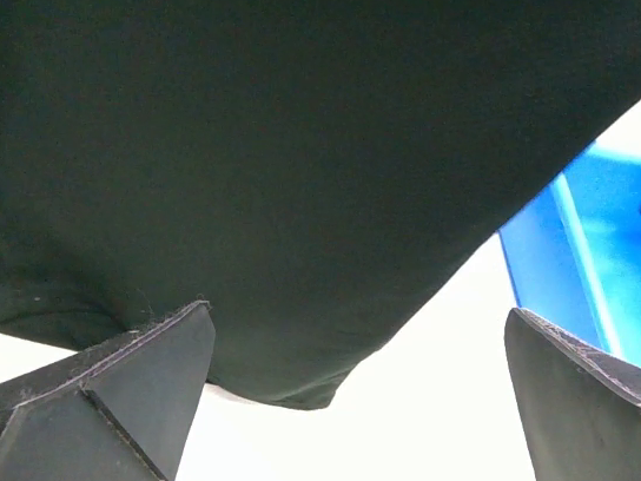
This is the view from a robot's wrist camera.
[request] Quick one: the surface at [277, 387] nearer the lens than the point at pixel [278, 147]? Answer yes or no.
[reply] No.
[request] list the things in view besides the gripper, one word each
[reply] cloth, bin, table
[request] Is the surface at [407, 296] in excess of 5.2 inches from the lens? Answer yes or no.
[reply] Yes.
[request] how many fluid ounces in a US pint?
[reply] 16 fl oz
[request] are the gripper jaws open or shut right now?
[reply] The jaws are open, with a wide gap between them.
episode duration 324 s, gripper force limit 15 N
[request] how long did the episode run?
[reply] 324 s
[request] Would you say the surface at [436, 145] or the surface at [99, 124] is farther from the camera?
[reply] I think the surface at [99, 124].
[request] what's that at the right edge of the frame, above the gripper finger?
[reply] a blue plastic bin or tray
